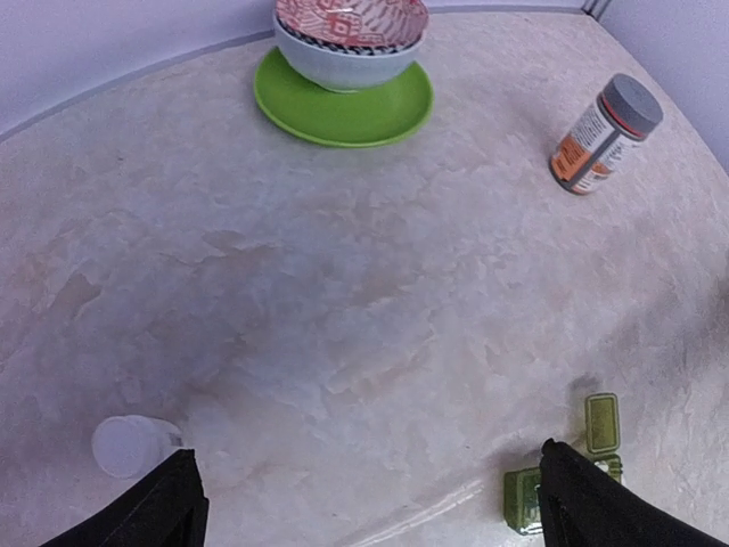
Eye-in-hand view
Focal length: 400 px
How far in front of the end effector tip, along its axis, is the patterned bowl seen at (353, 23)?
Close to 12.3 inches.
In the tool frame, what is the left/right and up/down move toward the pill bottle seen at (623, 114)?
About 7.4 inches to the right and 3.5 inches up.
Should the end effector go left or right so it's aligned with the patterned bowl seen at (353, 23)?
Easy: left.
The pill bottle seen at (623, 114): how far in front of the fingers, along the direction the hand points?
Looks like 7.9 inches.
